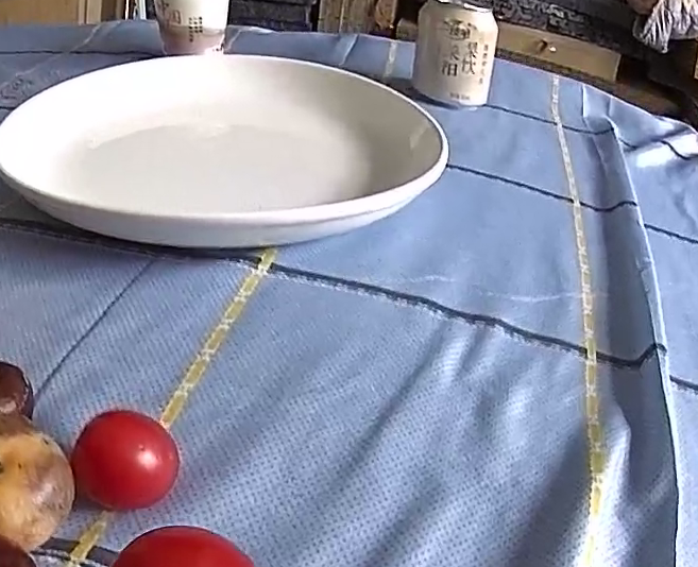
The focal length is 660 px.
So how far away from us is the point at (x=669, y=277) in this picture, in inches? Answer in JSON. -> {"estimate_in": 14.3}
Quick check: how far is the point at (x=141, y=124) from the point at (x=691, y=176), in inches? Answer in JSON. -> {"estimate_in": 17.1}
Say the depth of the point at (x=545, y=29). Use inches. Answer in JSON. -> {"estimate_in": 50.0}
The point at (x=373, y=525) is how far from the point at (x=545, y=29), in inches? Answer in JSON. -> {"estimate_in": 51.6}
